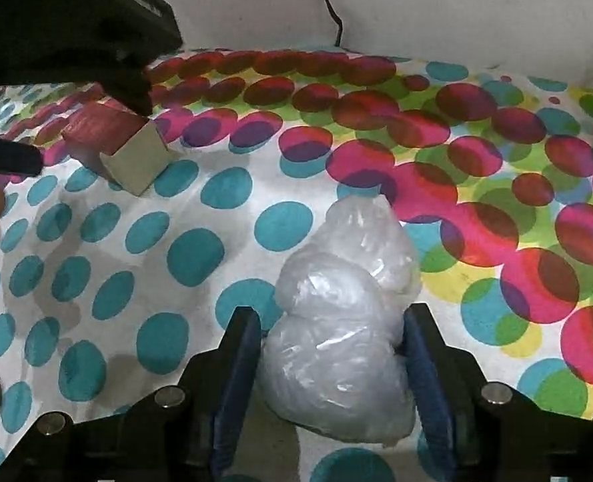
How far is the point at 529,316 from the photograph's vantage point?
0.376 feet

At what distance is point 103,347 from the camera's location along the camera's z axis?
0.14 m

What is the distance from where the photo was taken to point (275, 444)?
0.11m

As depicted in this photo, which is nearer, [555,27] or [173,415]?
[173,415]

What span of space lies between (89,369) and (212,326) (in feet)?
0.17

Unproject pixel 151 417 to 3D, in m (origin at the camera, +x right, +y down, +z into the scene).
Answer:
(-0.028, 0.034, 0.070)

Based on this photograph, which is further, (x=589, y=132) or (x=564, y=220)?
(x=589, y=132)

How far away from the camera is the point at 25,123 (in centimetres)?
26.7

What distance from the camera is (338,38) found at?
0.723 ft

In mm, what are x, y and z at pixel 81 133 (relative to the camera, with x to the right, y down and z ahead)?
(-106, -51, 178)

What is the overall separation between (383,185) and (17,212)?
0.660 ft

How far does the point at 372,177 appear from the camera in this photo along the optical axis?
162 mm

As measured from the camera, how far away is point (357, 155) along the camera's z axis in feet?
0.56

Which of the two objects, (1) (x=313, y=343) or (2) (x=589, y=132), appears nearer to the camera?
(1) (x=313, y=343)

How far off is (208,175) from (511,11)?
0.561 feet

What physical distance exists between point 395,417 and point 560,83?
197mm

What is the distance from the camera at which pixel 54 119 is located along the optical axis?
0.840ft

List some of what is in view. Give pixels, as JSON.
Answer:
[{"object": "crumpled clear plastic bag", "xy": [343, 314]}]
